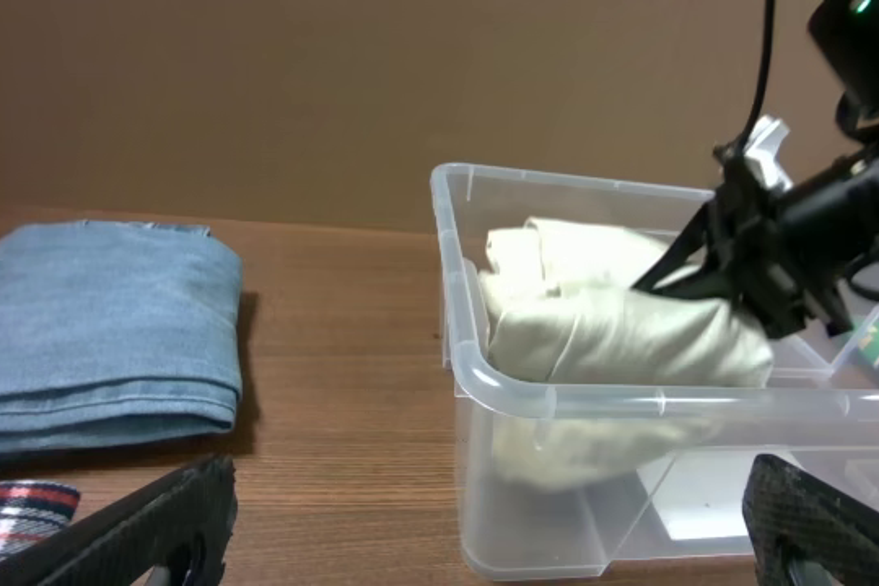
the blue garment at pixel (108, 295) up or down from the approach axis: down
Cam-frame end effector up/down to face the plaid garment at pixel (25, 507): down
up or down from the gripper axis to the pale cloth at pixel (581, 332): down
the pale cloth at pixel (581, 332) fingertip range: 18.9 cm
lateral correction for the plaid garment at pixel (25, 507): left
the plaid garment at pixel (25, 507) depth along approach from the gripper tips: 8.2 cm
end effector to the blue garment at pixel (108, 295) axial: 23.3 cm
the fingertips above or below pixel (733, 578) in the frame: above
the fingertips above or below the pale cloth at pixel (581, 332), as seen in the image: below
